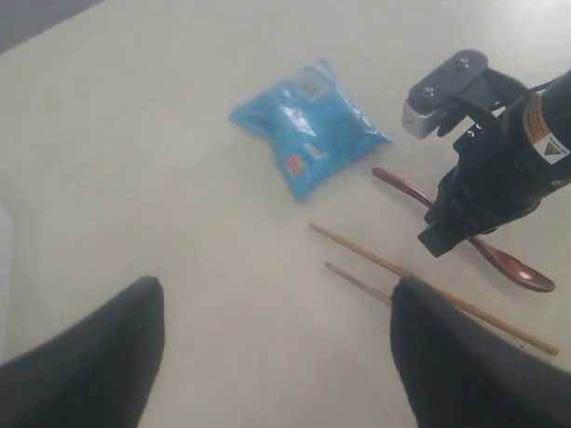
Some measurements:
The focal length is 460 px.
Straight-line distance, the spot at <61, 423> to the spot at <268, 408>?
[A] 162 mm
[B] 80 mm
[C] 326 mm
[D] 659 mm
C

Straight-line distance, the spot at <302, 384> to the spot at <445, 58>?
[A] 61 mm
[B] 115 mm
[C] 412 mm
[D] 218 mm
C

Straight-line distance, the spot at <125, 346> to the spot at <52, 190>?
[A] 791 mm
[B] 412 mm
B

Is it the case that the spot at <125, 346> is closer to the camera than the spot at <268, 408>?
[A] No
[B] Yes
B

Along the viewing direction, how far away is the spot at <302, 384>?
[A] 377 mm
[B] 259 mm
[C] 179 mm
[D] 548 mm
A

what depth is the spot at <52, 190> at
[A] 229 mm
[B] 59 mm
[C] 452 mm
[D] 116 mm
C

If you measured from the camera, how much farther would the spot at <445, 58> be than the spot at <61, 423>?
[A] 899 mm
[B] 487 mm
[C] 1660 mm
B

